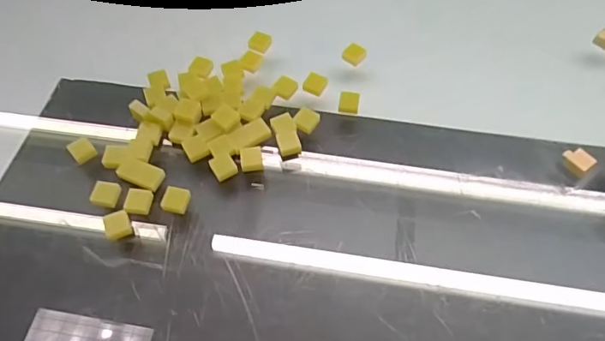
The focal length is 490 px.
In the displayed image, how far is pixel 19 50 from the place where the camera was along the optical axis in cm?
118.8

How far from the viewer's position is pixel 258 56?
0.885 feet

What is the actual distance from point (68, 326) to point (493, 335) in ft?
7.482

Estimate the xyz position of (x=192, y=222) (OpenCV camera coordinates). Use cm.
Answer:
(-20.9, 9.8, 92.8)

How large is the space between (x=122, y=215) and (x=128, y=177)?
0.067 ft

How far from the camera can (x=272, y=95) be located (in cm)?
25.7

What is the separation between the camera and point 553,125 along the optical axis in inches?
11.10

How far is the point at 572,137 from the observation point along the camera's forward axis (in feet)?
0.890

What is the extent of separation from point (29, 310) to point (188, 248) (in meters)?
1.866

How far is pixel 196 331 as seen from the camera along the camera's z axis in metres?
0.891

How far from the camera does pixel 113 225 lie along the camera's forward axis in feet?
0.702

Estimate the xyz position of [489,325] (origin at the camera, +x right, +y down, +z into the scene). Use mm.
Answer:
(291, 240, 759)

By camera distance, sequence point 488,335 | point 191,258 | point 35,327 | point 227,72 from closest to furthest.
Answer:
point 227,72 → point 488,335 → point 191,258 → point 35,327

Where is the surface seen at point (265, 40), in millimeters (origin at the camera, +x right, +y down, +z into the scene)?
(-21, -73, 276)

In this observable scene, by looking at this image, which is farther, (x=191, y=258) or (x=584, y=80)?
(x=191, y=258)

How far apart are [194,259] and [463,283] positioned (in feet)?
1.556

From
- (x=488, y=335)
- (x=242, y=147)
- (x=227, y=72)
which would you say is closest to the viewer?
(x=242, y=147)

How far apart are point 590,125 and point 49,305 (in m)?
2.641

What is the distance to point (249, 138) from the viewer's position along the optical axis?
0.241m

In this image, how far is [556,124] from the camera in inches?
11.05

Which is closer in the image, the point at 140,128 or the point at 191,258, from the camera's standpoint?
the point at 140,128

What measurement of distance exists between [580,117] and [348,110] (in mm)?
134

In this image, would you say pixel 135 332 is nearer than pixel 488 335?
No
